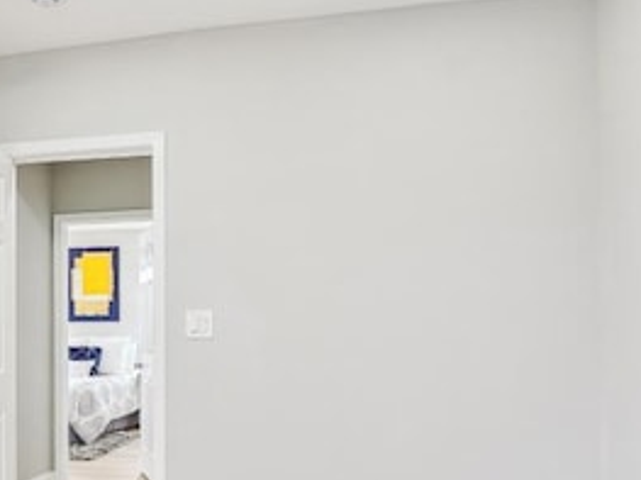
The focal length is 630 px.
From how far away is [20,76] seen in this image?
298 centimetres

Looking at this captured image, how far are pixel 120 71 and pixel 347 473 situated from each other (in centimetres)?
209

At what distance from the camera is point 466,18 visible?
2956mm

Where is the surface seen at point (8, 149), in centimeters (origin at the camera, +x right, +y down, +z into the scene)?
(-151, -44, 290)

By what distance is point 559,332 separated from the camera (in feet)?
9.12

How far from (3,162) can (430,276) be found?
199cm

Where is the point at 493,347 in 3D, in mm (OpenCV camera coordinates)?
(678, 461, 2767)

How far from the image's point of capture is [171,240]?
9.33 feet

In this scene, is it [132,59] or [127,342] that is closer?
[132,59]

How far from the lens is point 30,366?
158 inches

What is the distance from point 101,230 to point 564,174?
6240mm

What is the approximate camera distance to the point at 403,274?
2.82 m

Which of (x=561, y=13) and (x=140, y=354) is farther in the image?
(x=140, y=354)

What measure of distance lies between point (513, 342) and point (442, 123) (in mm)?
955

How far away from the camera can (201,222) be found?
2.86m

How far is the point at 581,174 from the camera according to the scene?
286 cm

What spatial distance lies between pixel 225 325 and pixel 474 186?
3.90ft

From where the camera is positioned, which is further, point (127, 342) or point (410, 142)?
point (127, 342)

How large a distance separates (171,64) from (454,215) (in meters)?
1.42

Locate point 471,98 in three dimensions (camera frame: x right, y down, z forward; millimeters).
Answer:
(574, -554, 2912)

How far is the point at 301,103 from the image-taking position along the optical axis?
2.93 metres
